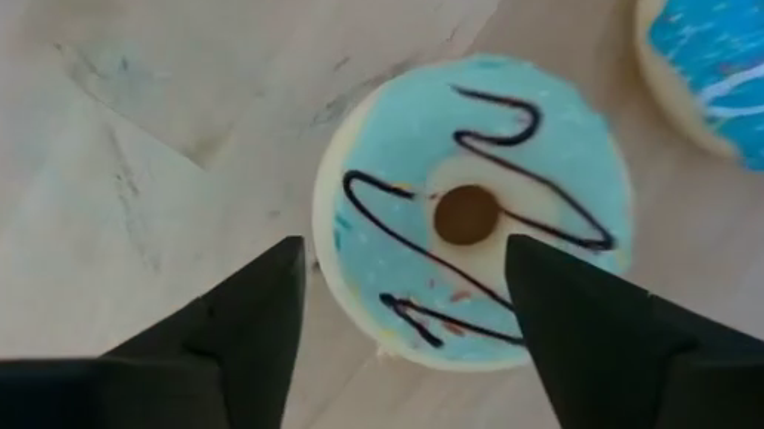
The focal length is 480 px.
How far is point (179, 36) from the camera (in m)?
0.15
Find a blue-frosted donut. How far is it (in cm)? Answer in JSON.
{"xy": [476, 120], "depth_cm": 11.6}
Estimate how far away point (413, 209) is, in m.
0.12
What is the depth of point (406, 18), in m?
0.14
